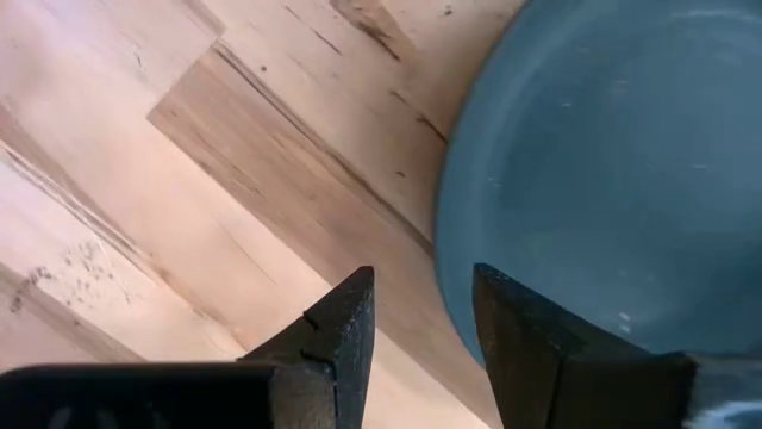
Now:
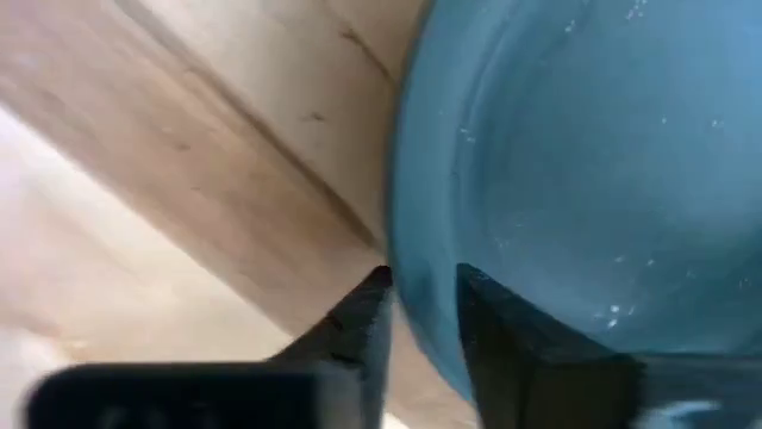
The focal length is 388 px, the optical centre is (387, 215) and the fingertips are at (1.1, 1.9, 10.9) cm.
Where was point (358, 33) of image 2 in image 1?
[429, 119]
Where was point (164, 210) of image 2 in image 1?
[298, 238]
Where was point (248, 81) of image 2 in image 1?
[354, 153]
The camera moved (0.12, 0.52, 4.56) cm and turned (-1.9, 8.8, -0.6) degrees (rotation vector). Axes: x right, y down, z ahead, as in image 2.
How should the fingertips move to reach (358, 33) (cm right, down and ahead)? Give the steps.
Same point in image 1: (429, 119)
Lens distortion: small
With the camera's turn undone = (429, 119) rotated by (1.9, -8.8, 0.6) degrees = (370, 106)
Parallax in y = 106 - 33 = 73 px
Pixels from centre = 106 - 215 = -109 px
Depth = (focal length * move down - pixels from centre * move ahead) / parallax = (388 * 0.52 - (-109) * 4.56) / 73 = (201.76 - (-497.04)) / 73 = 698.8 / 73 = 9.6 cm
Right of the camera = (x - centre x) * depth / focal length = (358 - 387) * 9.6 / 388 = -0.7 cm
Down from the camera = (y - centre y) * depth / focal length = (33 - 215) * 9.6 / 388 = -4.5 cm
Offset = (right, down, depth) - fingertips = (-0.7, -4.5, 9.6) - (1.1, 1.9, 10.9) = (-1.8, -6.4, -1.3) cm
Is that point where the fingertips would close? no
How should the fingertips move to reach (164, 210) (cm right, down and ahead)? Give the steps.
Same point in image 1: (298, 238)
Lens distortion: small
With the camera's turn undone = (298, 238) rotated by (1.9, -8.8, 0.6) degrees = (232, 225)
Parallax in x = 232 - 164 = 68 px
Pixels from centre = 232 - 387 = -155 px
Depth = (focal length * move right - pixels from centre * move ahead) / parallax = (388 * 0.12 - (-155) * 4.56) / 68 = (46.56 - (-706.8)) / 68 = 753.36 / 68 = 11.1 cm
Right of the camera = (x - centre x) * depth / focal length = (164 - 387) * 11.1 / 388 = -6.4 cm
Down from the camera = (y - centre y) * depth / focal length = (210 - 215) * 11.1 / 388 = -0.1 cm
Offset = (right, down, depth) - fingertips = (-6.4, -0.1, 11.1) - (1.1, 1.9, 10.9) = (-7.5, -2.0, 0.2) cm
Is that point where the fingertips would close? no
